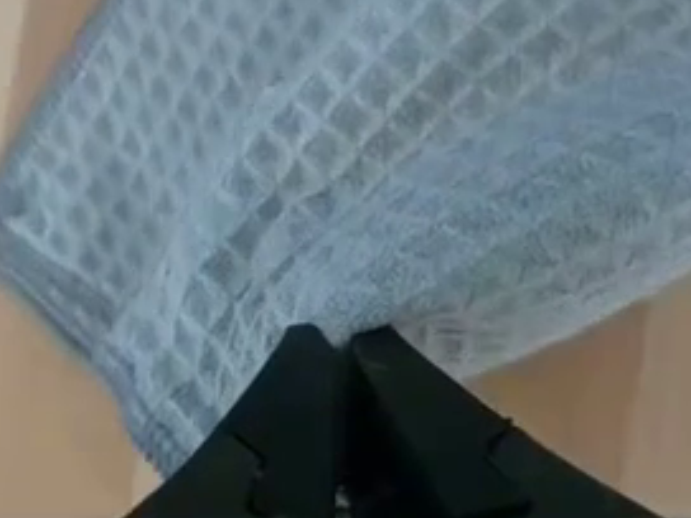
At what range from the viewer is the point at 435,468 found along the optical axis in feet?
0.23

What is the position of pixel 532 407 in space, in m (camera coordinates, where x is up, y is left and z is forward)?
(-0.027, -0.034, 0.159)

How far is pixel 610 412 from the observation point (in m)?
0.16

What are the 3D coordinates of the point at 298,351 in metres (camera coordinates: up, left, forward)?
(-0.011, 0.006, 0.097)

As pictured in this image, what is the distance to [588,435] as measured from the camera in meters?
0.16

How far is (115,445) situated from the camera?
17.3 cm

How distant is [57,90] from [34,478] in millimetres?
86

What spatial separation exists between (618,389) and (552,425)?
1.3 cm

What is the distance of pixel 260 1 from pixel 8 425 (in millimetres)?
107

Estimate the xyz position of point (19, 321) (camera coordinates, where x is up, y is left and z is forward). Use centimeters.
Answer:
(-1.4, 7.4, 17.8)

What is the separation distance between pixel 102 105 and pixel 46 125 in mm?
15

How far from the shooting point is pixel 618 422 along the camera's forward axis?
0.513ft

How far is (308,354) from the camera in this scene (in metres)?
0.10

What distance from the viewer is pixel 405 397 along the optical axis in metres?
0.08

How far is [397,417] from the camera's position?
0.08 meters

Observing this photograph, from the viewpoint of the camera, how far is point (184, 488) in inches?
2.52
